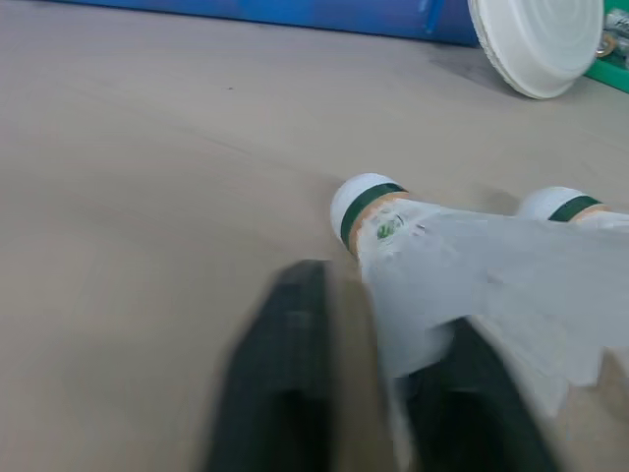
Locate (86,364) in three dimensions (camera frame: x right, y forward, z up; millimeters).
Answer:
(-52, 86, -29)

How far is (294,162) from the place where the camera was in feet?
0.504

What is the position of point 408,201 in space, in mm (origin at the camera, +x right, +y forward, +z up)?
(27, 116, 11)

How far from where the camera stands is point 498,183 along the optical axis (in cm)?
16.5

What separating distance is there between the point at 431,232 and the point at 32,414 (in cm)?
9.9

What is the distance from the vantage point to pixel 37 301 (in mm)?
95

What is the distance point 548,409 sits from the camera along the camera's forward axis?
0.069 m

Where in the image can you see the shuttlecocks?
[441,256]

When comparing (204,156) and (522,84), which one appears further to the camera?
(522,84)

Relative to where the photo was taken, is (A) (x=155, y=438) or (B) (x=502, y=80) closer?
(A) (x=155, y=438)

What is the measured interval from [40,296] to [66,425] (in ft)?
0.119

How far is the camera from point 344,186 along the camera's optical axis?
12.5 cm

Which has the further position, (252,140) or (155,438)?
(252,140)

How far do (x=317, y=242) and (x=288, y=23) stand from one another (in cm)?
19.6

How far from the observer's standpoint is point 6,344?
87 millimetres

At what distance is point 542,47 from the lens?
0.223 metres

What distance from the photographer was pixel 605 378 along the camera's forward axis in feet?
0.266
